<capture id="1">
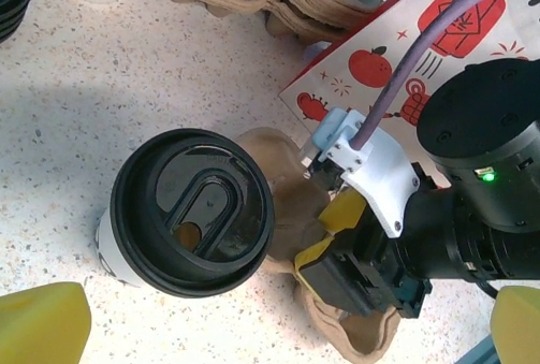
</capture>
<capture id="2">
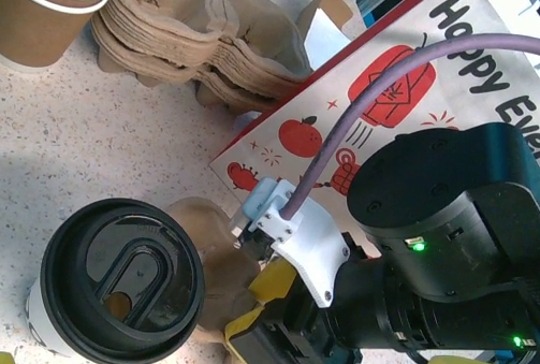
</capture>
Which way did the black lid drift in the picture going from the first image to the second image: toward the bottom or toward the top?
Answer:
toward the bottom
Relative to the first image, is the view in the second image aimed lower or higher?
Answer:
higher
